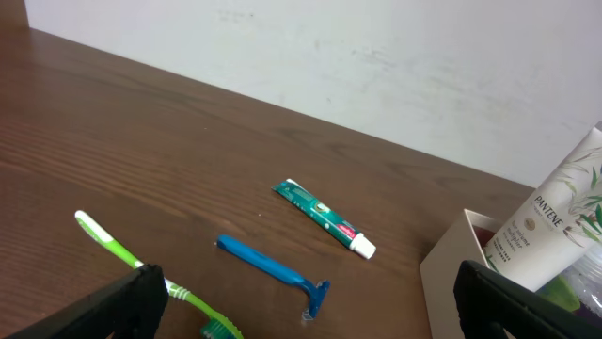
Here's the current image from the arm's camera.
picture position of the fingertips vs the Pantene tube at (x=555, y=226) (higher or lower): lower
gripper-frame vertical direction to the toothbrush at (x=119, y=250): down
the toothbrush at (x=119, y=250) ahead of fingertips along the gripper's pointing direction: 13.3 cm
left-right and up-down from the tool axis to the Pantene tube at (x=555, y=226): 19.5 cm right, then 6.9 cm down
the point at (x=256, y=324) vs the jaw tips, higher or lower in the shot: lower
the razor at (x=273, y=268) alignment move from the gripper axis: 2.8 cm left, then 13.3 cm down
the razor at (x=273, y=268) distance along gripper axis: 14.2 cm
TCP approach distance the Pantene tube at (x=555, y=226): 12.1 cm
